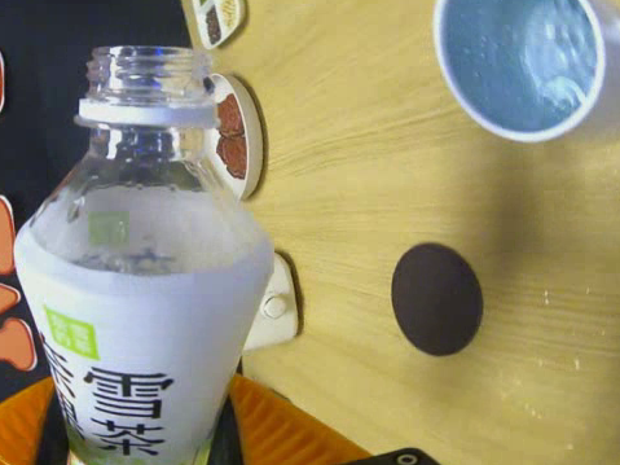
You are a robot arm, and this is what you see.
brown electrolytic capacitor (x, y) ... no brown electrolytic capacitor in this image
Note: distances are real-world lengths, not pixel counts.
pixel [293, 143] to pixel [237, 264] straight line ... 43 cm
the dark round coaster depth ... 35 cm
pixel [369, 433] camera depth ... 45 cm
